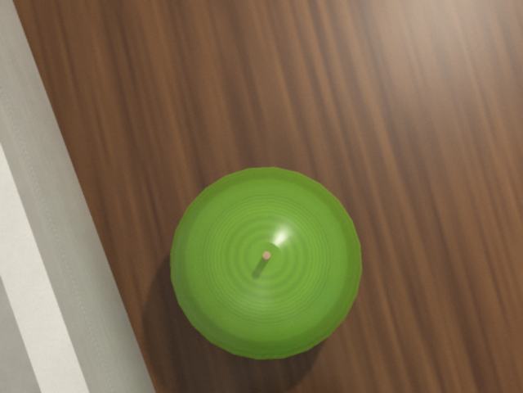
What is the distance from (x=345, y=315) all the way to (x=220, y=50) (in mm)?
124

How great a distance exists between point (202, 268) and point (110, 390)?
0.180ft

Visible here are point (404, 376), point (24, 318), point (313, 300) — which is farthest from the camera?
point (404, 376)

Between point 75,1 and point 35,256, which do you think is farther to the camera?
point 75,1

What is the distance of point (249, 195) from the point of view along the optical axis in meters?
0.308

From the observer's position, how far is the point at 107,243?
1.192 feet

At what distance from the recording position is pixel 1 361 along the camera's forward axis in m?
0.354

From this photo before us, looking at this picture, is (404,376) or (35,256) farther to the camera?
(404,376)

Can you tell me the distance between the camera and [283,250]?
300mm

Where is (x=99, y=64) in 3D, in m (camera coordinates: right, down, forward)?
(-0.067, -0.054, 0.373)

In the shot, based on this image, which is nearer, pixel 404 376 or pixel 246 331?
pixel 246 331

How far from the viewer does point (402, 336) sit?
35.9cm

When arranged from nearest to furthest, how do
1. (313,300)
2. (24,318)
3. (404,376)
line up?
(24,318), (313,300), (404,376)

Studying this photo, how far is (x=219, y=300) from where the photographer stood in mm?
303

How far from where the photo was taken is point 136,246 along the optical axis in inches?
14.30

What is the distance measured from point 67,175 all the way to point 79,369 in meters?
0.120

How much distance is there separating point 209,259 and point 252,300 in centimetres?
2.0

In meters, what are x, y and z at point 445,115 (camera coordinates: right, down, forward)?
(0.075, -0.033, 0.370)

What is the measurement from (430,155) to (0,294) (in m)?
0.180

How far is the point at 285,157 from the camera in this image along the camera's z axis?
1.207ft

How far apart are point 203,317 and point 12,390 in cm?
9.5

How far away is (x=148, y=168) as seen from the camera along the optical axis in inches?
14.46

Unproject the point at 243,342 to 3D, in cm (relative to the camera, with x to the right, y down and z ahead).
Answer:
(-0.6, 5.0, 30.9)
